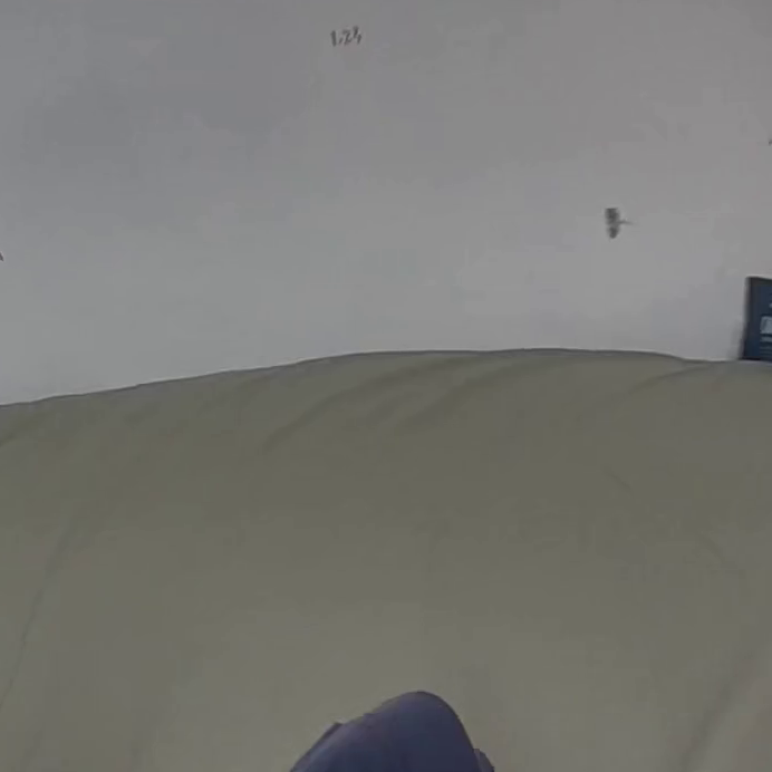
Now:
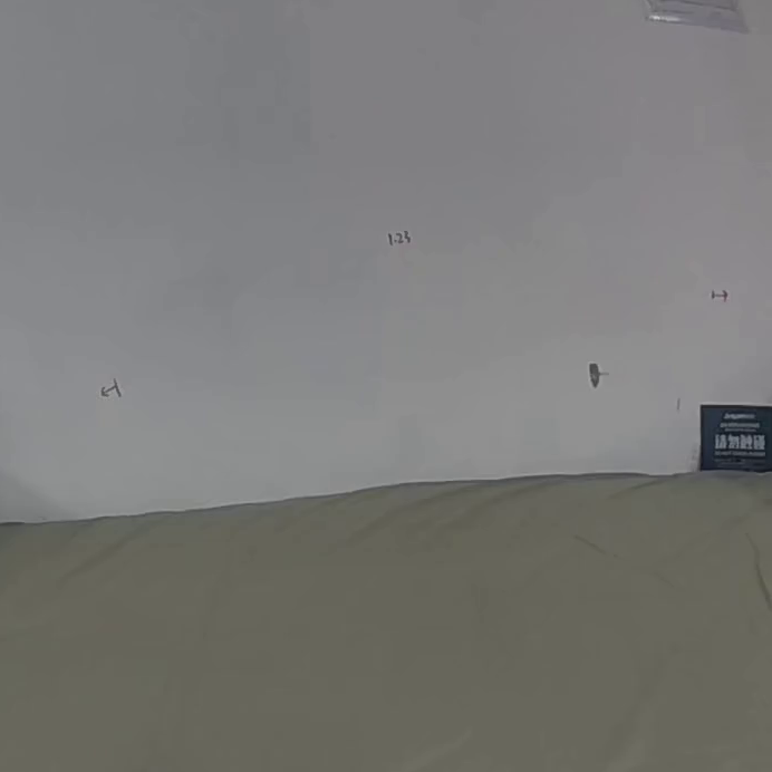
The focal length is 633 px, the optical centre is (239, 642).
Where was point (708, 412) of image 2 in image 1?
[757, 286]
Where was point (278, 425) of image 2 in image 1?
[196, 282]
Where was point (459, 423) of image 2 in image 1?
[430, 277]
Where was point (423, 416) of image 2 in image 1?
[383, 268]
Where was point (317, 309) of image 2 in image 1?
[239, 133]
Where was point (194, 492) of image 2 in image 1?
[100, 369]
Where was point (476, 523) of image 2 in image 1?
[445, 421]
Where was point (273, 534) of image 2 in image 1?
[172, 433]
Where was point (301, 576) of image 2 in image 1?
[188, 505]
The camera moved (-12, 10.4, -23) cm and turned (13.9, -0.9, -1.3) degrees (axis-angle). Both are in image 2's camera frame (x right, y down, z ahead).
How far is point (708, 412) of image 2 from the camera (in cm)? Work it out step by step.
In image 1: (757, 286)
Lens distortion: too large to triangulate
Depth by eye ≈ 95.4 cm
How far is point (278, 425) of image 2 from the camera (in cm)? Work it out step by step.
In image 1: (196, 282)
Lens distortion: too large to triangulate
Depth by eye ≈ 122.9 cm
